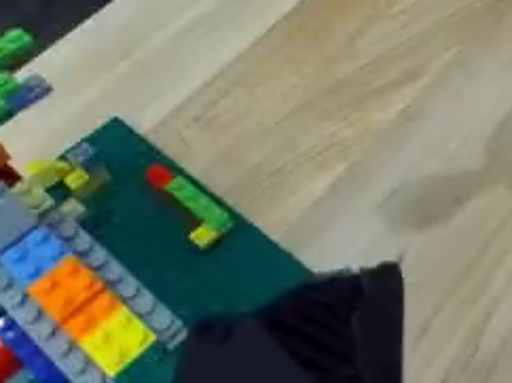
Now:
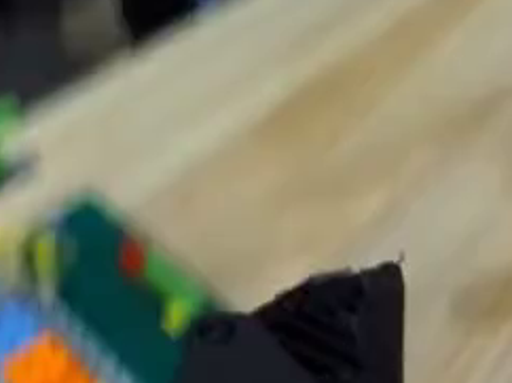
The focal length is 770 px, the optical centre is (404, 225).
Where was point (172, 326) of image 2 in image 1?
[201, 244]
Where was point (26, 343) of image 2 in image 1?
[49, 269]
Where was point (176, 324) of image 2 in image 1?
[205, 242]
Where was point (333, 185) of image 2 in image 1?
[355, 94]
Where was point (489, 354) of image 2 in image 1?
out of view
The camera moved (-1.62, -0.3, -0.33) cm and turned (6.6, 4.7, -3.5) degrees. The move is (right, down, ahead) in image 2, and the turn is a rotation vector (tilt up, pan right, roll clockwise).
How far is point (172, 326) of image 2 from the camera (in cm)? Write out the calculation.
Match in image 1: (201, 244)
Lens distortion: small
With the camera's turn undone = (201, 244) rotated by (-6.6, -4.7, 3.5) degrees = (126, 320)
Disparity in x = 126 - 172 = -46 px
Pixels from centre = 126 - 404 = -278 px
Depth = (focal length * move right - pixels from centre * move ahead) / disparity = (770 * (-1.62) - (-278) * (-0.33)) / (-46) = (-1247.4 - 91.74) / (-46) = -1339.14 / (-46) = 29.1 cm
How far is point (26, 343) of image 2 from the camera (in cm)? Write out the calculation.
Match in image 1: (49, 269)
Lens distortion: small
With the camera's turn undone = (49, 269) rotated by (-6.6, -4.7, 3.5) degrees = (-41, 338)
Disparity in x = -41 - 26 = -67 px
Pixels from centre = -41 - 404 = -445 px
Depth = (focal length * move right - pixels from centre * move ahead) / disparity = (770 * (-1.62) - (-445) * (-0.33)) / (-67) = (-1247.4 - 146.85) / (-67) = -1394.25 / (-67) = 20.8 cm
